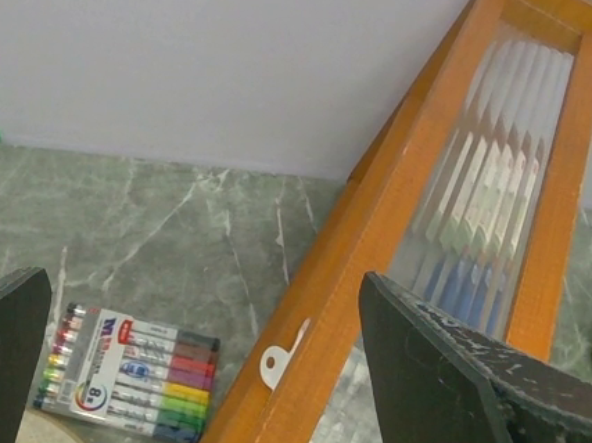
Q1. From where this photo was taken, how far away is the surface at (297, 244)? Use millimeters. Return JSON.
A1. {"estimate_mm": 646}

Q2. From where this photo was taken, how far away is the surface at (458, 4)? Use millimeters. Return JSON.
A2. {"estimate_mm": 542}

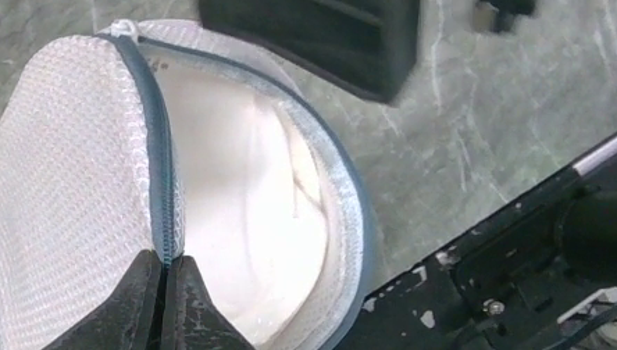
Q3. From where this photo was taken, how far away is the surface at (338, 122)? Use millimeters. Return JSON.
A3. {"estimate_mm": 405}

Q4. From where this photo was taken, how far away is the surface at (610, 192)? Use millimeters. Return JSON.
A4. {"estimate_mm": 421}

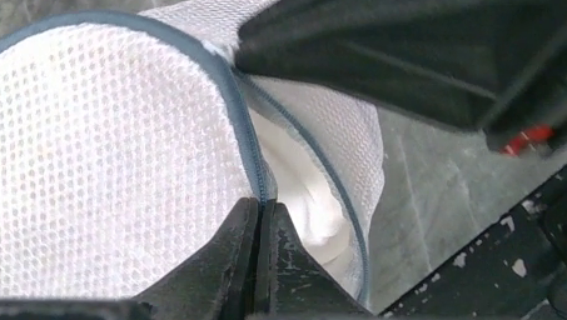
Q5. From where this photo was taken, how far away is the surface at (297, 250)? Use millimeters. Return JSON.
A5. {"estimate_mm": 105}

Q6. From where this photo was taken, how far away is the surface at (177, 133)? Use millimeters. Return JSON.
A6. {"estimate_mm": 168}

